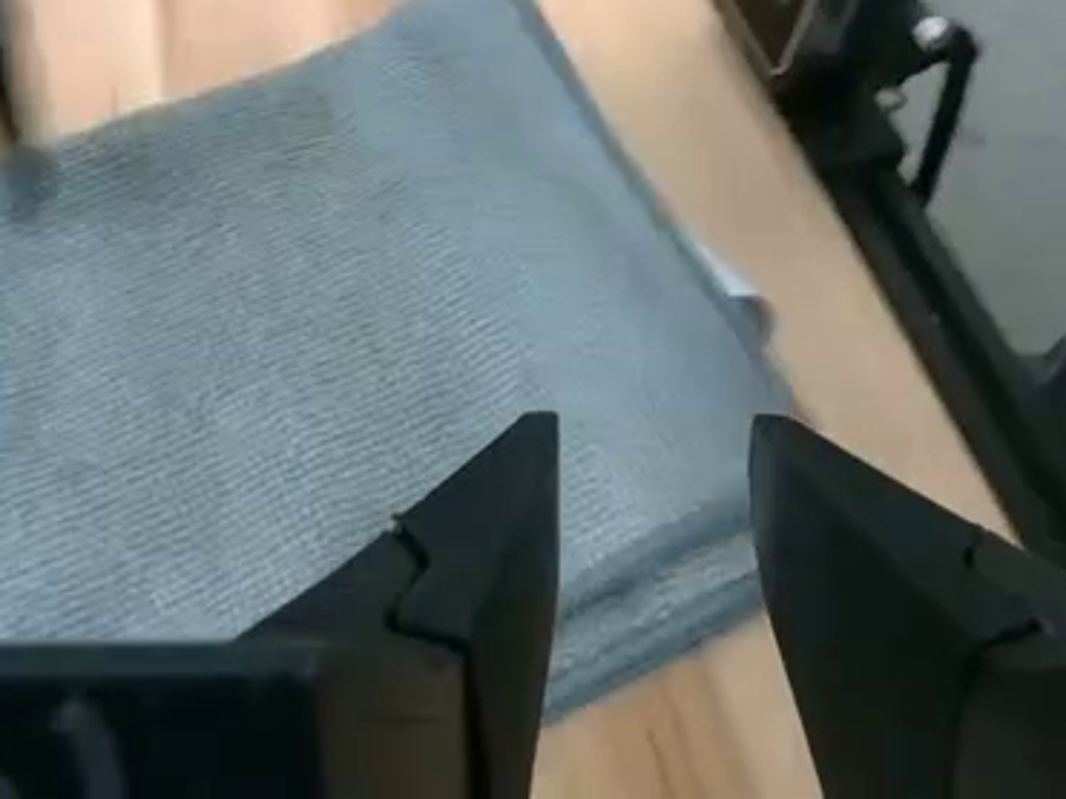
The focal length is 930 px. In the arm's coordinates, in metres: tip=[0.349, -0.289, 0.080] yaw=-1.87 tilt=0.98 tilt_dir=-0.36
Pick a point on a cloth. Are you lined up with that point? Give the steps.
Cloth: pixel (165, 372)
Going straight down, the gripper lands at: (599, 614)
Gap right in the picture ≈ -0.085 m
Gap up in the picture ≈ 0.045 m
Picture right, in the arm's axes = (cos(yaw), sin(yaw)) = (cos(-1.87), sin(-1.87)) = (-0.295, -0.956)
Picture up, in the arm's axes = (-sin(yaw), cos(yaw)) = (0.956, -0.295)
Move = gap right · picture right + gap up · picture up = -0.085 · (-0.295, -0.956) + 0.045 · (0.956, -0.295) = (0.068, 0.068) m
Goal = tip + move = (0.349, -0.289) + (0.068, 0.068) = (0.417, -0.221) m
Distance to move = √(0.068² + 0.068²) = 0.096 m
Lined up (within 0.02 m)? 0.096 ≥ 0.02, so no
